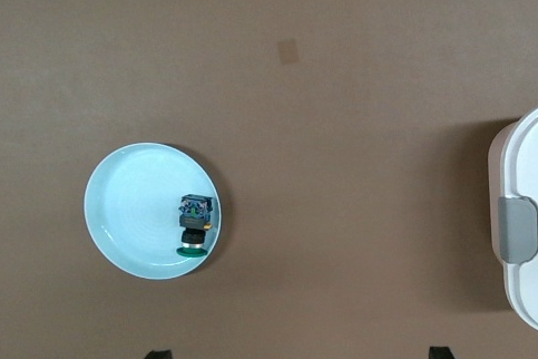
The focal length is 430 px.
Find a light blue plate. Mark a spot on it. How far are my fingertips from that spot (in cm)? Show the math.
Where the fingertips would meet: pixel (303, 356), depth ≈ 16.4 cm
Light blue plate: pixel (138, 185), depth ≈ 58.2 cm
Ahead = object depth − fingertip depth = 58.2 − 16.4 = 41.8 cm
Right of the fingertips ≈ -25.0 cm
Down from the fingertips ≈ -7.3 cm
Distance = √(ahead² + right² + down²) = √(41.8² + (-25.0)² + (-7.3)²) = 49.2 cm
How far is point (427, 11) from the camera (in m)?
0.532
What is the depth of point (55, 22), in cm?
55.6
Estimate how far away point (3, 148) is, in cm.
58.6
